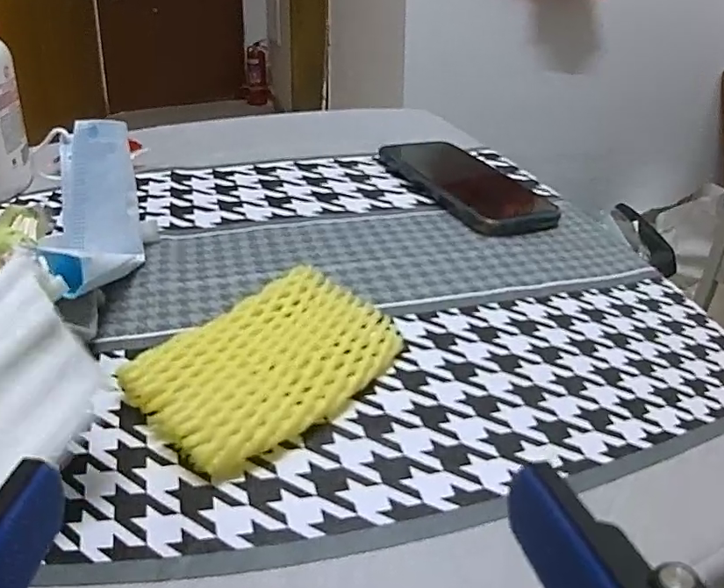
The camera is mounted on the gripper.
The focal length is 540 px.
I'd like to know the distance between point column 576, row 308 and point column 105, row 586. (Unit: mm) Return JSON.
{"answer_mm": 266}

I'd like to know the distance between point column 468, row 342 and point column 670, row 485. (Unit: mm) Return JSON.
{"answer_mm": 119}

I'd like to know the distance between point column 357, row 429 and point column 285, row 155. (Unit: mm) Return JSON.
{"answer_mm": 323}

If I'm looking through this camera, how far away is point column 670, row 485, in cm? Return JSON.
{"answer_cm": 18.6}

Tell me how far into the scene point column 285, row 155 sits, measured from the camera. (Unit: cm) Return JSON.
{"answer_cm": 47.0}

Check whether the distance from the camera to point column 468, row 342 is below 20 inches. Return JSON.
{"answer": true}

